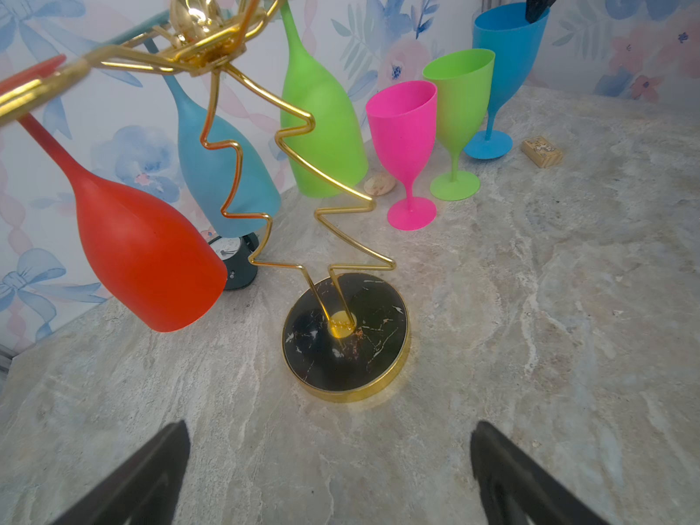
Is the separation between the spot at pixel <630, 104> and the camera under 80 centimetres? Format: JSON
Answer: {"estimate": true}
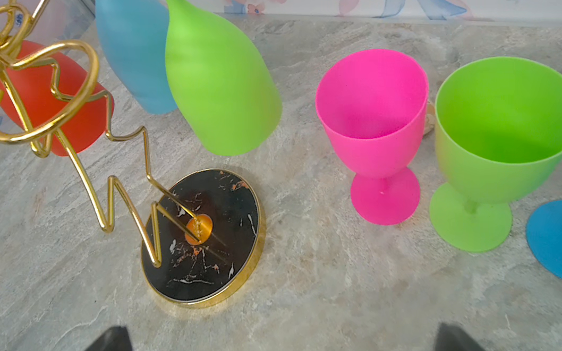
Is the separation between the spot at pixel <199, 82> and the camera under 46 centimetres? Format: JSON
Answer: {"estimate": true}
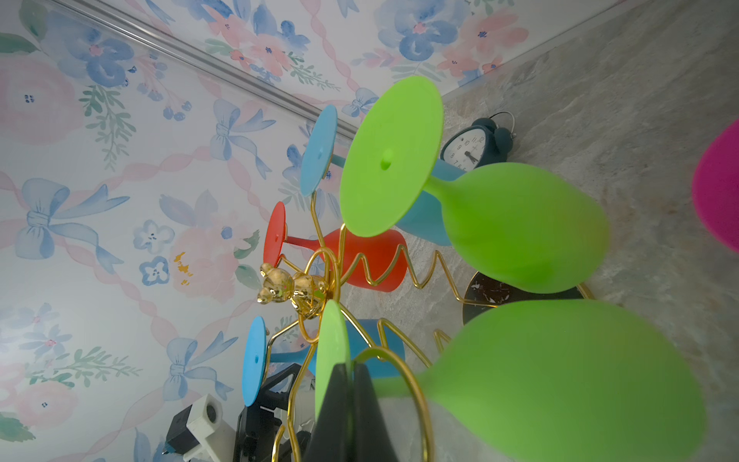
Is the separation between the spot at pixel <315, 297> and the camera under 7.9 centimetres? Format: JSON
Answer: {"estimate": false}
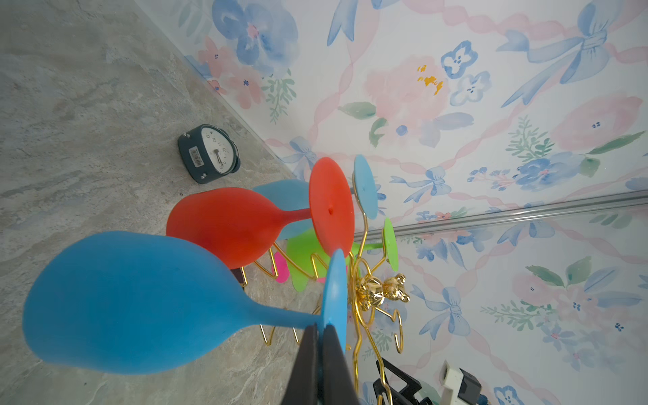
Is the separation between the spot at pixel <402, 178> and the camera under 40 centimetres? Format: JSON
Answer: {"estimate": false}
